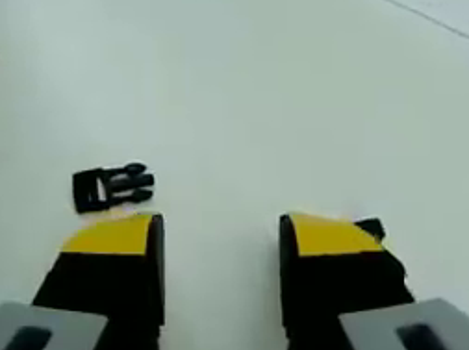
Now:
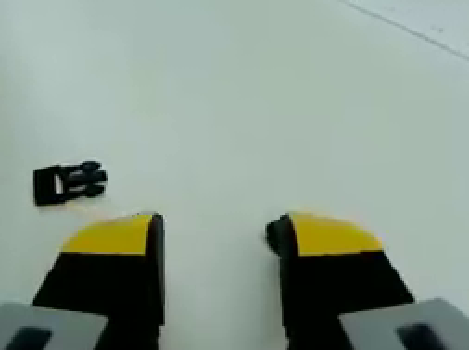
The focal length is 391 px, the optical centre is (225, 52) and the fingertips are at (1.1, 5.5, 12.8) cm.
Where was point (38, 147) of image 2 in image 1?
[49, 134]
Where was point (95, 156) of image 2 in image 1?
[137, 157]
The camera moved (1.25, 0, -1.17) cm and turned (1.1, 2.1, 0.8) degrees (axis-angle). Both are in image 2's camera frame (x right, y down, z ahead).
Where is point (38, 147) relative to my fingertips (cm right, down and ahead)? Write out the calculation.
In image 1: (49, 134)
Lens distortion: too large to triangulate
Depth ≈ 17.4 cm
Right of the camera ≈ -9.3 cm
Down from the camera ≈ 4.7 cm
Offset = (right, down, depth) - fingertips = (-9.3, 4.7, 17.4) - (1.1, 5.5, 12.8) = (-10.4, -0.8, 4.6) cm
If I closed now, would that point be between the fingertips? no
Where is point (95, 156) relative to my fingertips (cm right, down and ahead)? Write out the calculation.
In image 1: (137, 157)
Lens distortion: too large to triangulate
Depth ≈ 17.2 cm
Right of the camera ≈ -6.1 cm
Down from the camera ≈ 4.9 cm
Offset = (right, down, depth) - fingertips = (-6.1, 4.9, 17.2) - (1.1, 5.5, 12.8) = (-7.2, -0.6, 4.4) cm
If I closed now, would that point be between the fingertips? no
